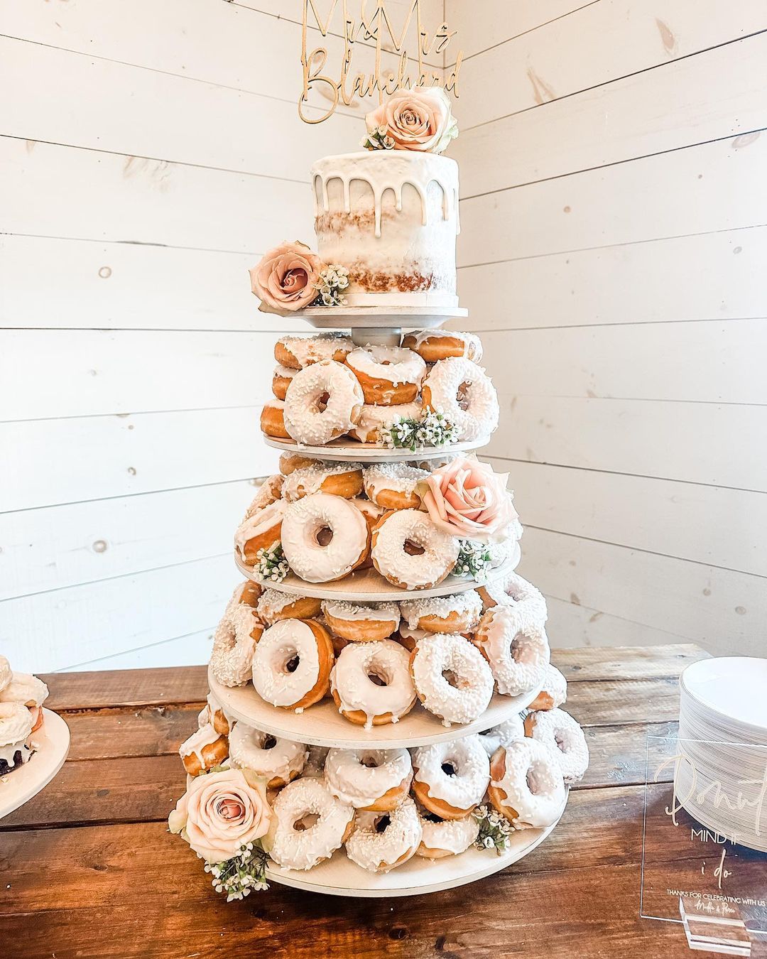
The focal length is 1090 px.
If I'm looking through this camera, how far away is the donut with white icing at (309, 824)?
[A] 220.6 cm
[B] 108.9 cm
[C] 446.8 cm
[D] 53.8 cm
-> [B] 108.9 cm
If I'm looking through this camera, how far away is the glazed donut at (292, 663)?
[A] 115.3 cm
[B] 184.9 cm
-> [A] 115.3 cm
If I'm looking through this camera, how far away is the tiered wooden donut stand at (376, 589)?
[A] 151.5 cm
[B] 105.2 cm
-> [B] 105.2 cm
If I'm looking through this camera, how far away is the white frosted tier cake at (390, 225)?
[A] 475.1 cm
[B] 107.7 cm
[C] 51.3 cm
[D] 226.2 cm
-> [B] 107.7 cm
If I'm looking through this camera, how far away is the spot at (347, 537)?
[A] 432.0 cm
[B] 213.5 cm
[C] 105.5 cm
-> [C] 105.5 cm
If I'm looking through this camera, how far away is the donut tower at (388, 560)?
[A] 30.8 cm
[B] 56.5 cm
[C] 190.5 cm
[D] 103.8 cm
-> [D] 103.8 cm
